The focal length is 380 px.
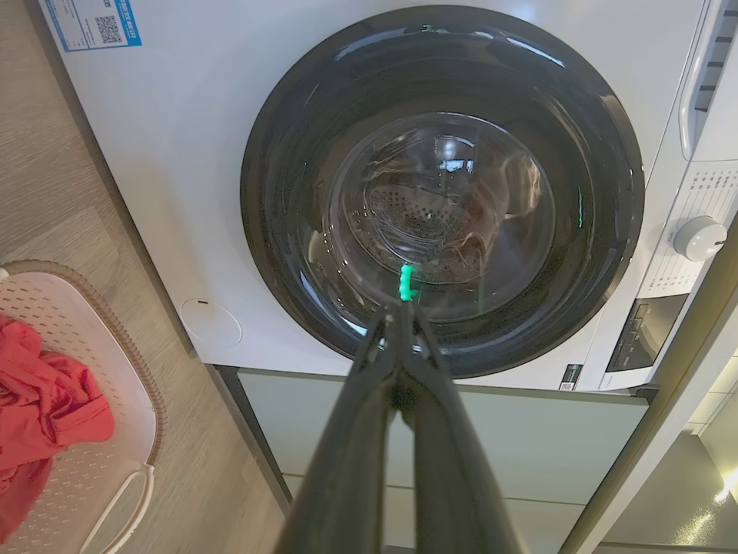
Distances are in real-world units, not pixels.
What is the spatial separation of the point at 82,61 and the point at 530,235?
584 millimetres

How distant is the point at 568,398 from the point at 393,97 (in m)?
0.57

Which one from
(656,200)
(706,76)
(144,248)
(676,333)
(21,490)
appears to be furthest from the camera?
(144,248)

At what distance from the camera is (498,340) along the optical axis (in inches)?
21.22

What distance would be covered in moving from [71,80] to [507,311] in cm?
63.7

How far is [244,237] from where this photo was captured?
0.55 m

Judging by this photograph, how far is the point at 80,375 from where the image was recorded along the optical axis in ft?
1.51

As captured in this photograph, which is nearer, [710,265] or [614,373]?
[710,265]

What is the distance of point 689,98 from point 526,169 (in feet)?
0.55

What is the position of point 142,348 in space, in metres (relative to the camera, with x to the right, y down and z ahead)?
(-0.372, 0.118, 0.662)

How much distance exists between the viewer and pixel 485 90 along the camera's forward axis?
0.36 metres

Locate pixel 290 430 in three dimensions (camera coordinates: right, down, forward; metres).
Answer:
(-0.176, 0.346, 0.886)

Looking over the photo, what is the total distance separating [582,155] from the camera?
369mm

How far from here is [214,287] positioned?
629 mm

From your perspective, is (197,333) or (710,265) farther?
(197,333)

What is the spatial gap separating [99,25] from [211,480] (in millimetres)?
861

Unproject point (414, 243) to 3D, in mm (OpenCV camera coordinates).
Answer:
(64, -47, 525)

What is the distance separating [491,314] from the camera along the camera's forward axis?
53.6 centimetres

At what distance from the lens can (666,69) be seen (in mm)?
322

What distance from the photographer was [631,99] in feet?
1.12

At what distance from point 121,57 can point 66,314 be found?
11.53 inches

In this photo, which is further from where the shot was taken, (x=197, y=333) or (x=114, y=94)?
(x=197, y=333)

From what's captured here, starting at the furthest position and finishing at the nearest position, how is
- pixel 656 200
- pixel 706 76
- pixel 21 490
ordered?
1. pixel 21 490
2. pixel 656 200
3. pixel 706 76
